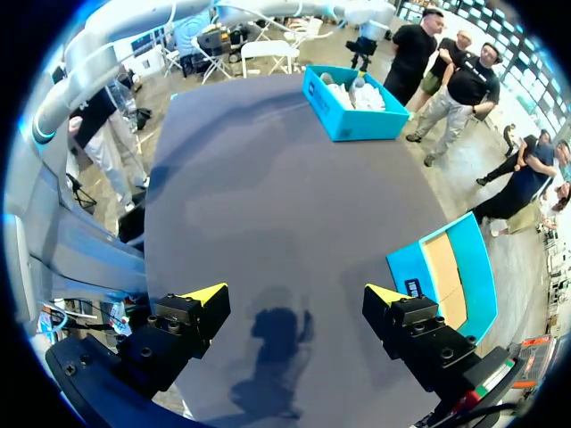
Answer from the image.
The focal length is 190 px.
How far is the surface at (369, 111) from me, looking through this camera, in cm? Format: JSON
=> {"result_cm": 49.1}
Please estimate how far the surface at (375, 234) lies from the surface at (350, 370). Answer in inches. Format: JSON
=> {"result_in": 14.6}
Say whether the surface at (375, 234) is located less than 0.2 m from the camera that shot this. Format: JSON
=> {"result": false}
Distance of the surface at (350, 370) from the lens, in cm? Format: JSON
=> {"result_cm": 33.7}
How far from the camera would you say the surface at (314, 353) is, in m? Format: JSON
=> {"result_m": 0.352}
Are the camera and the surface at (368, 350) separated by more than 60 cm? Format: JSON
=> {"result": false}
